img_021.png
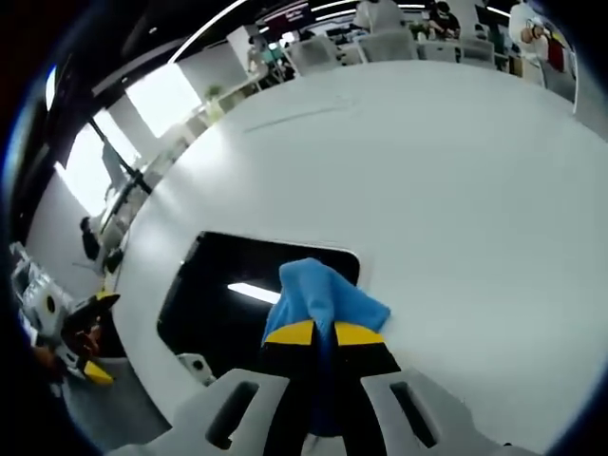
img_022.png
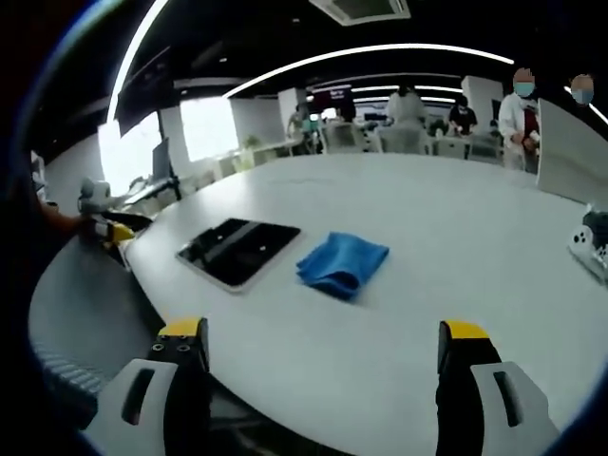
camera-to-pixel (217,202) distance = 622 millimeters
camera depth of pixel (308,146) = 4181 millimeters
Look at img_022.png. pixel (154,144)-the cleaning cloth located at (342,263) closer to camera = the cleaning cloth located at (342,263)
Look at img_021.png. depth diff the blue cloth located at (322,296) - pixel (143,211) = -379 millimeters
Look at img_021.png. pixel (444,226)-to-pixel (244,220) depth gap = 91 millimeters
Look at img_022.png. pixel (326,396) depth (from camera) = 116 millimeters
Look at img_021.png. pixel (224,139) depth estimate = 502 millimeters
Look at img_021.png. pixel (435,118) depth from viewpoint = 237 millimeters
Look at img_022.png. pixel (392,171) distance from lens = 656 millimeters
